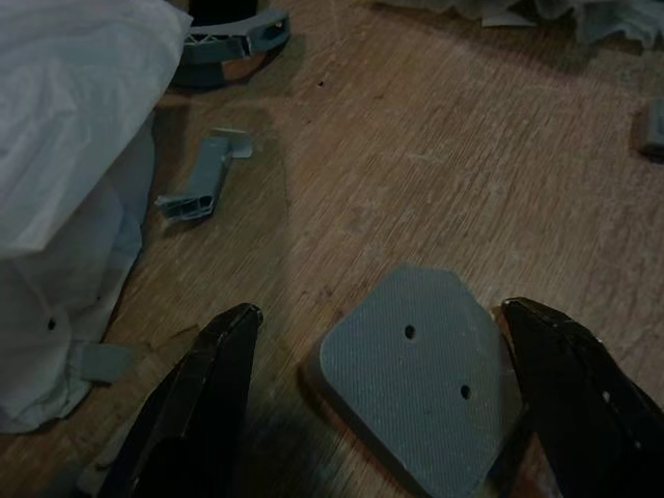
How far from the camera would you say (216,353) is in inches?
3.30

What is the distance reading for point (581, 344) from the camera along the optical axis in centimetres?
8.3
